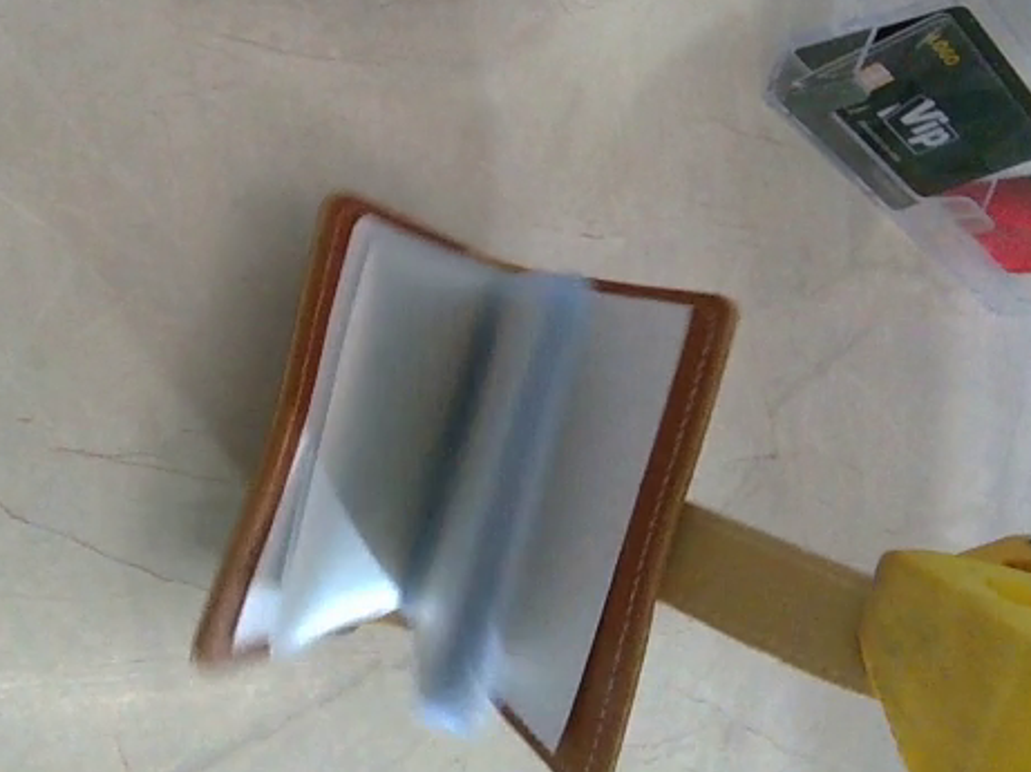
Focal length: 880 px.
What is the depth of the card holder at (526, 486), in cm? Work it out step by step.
Real span ≈ 8.4 cm
Edge pixels: (272, 436), (664, 552)
Span in pixels = √((664 − 272)² + (552 − 436)²) = 409 px
Depth = focal length × real span / span in pixels = 880 × 8.4 / 409 = 18.1 cm
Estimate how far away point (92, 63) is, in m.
0.182
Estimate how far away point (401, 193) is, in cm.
22.5
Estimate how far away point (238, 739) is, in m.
0.218
